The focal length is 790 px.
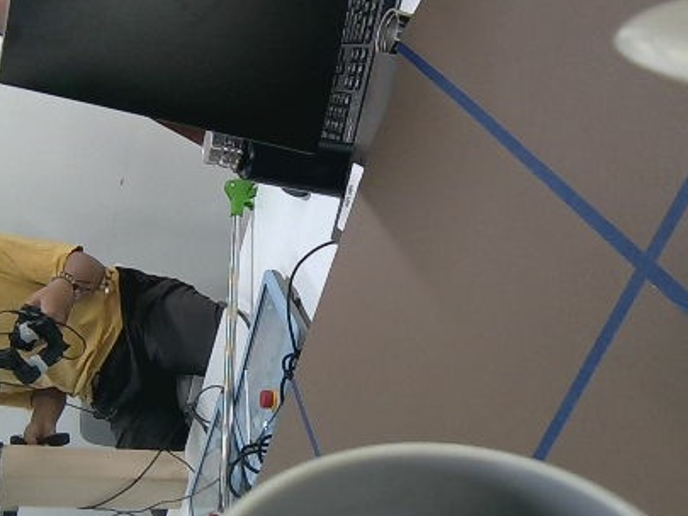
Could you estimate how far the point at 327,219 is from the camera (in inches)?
46.40

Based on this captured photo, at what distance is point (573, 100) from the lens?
50.7 centimetres

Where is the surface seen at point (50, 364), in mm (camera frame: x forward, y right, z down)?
(1705, -634, 230)

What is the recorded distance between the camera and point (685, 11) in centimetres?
42.4

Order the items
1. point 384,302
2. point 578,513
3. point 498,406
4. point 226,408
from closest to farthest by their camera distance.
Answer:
point 578,513, point 498,406, point 384,302, point 226,408

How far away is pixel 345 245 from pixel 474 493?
2.229 ft

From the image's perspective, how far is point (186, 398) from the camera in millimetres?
2084

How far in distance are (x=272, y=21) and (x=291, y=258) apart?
0.563m

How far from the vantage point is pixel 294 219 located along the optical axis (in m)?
1.323

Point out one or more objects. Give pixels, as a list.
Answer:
- operator [7, 314]

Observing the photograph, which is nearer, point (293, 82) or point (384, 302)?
point (384, 302)

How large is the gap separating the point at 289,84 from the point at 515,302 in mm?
399

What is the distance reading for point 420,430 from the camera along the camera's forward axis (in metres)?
0.629

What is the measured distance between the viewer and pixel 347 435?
758 millimetres

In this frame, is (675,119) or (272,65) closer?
(675,119)

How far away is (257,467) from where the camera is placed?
1241 millimetres

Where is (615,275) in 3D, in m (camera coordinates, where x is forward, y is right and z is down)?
(0.447, 0.156, 0.010)

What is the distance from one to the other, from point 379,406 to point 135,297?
4.910 ft
